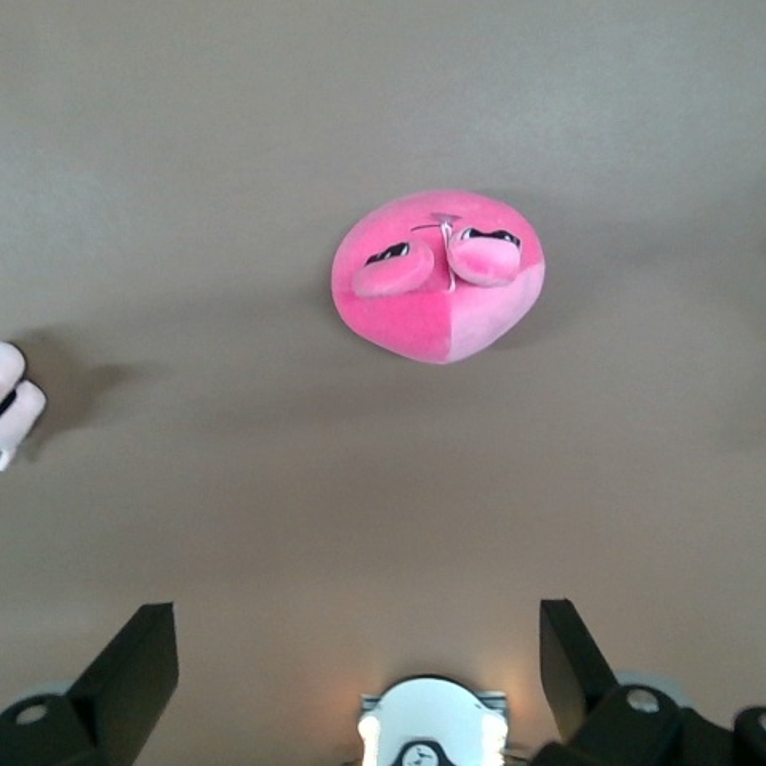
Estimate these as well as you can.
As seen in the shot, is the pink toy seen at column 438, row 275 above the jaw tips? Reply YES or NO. YES.
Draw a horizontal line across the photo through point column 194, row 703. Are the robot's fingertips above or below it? In the photo, the robot's fingertips are above point column 194, row 703.
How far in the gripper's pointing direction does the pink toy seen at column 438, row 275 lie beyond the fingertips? I'd say 31 centimeters.
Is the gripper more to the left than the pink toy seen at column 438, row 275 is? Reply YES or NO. YES.
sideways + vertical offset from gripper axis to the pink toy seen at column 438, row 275 The gripper should go 4 centimeters to the right and 11 centimeters up.
